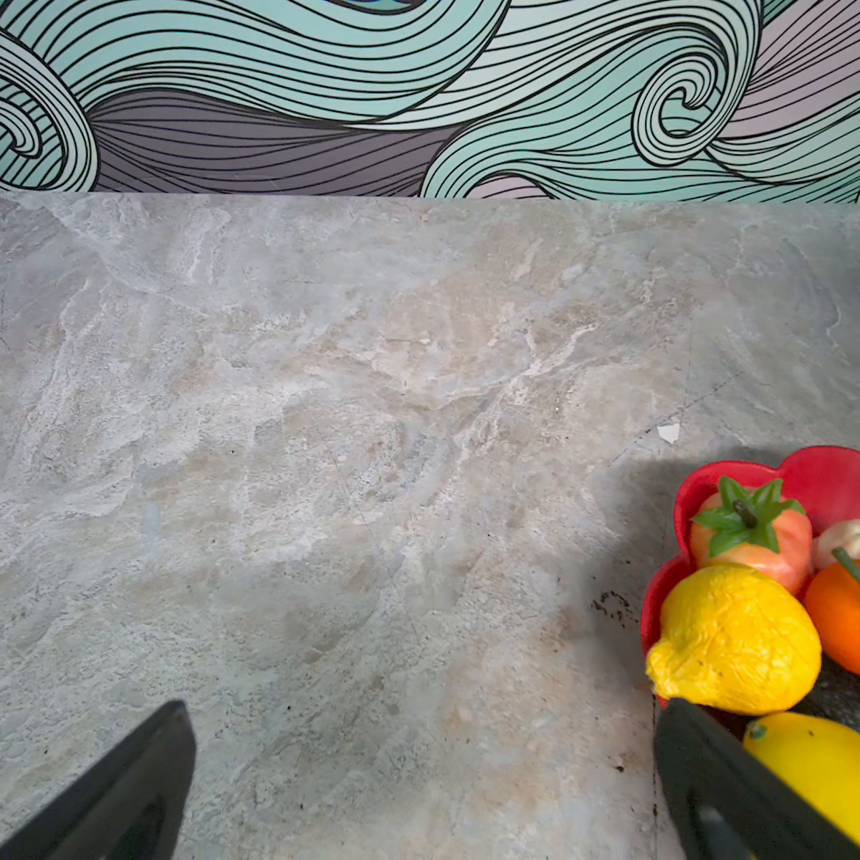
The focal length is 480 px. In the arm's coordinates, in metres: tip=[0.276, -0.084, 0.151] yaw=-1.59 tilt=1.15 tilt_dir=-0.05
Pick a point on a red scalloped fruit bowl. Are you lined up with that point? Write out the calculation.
Red scalloped fruit bowl: pixel (843, 481)
Where the gripper would land if lowered straight down: (400, 792)
Offset right in the image ≈ 0.249 m
Offset up in the image ≈ 0.136 m
Image right, in the arm's axes = (cos(yaw), sin(yaw)) = (cos(-1.59), sin(-1.59)) = (-0.019, -1.000)
Image up, in the arm's axes = (-sin(yaw), cos(yaw)) = (1.000, -0.019)
Move = offset right × image right + offset up × image up = 0.249 × (-0.019, -1.000) + 0.136 × (1.000, -0.019) = (0.131, -0.252) m
New position = tip + move = (0.276, -0.084) + (0.131, -0.252) = (0.407, -0.336) m
Length of the move = √(0.131² + (-0.252)²) = 0.284 m
Lined up (within 0.02 m)? 0.284 ≥ 0.02, so no
